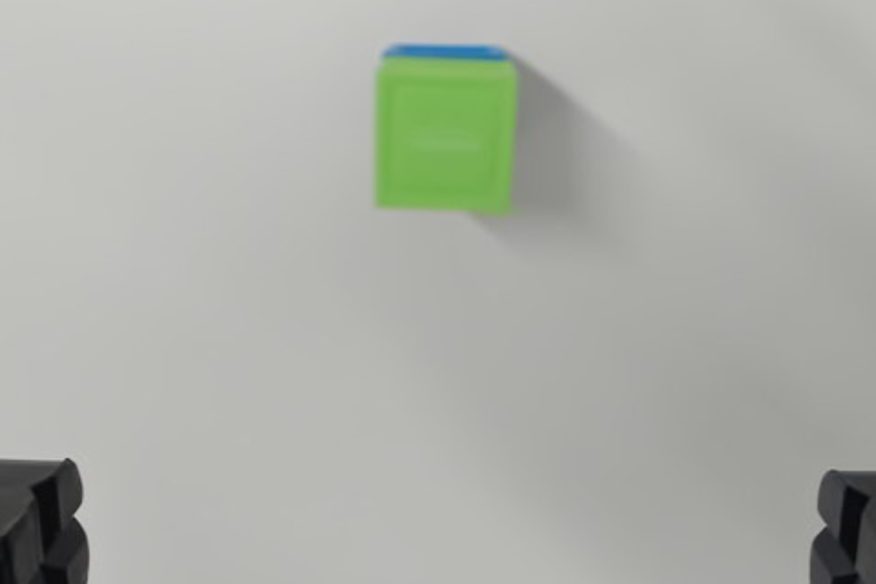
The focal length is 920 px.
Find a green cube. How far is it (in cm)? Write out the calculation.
Position in the image: (444, 97)
Opposite edges: (376, 124), (512, 131)
Span in the image = sqrt((512 - 376)^2 + (131 - 124)^2) = 136 px
Physical span ≈ 5.3 cm
Depth = focal length * physical span / span in the image = 920 * 5.3 / 136 = 35.9 cm
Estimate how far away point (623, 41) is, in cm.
45.0
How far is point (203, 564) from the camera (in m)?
0.523
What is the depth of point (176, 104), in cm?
45.6
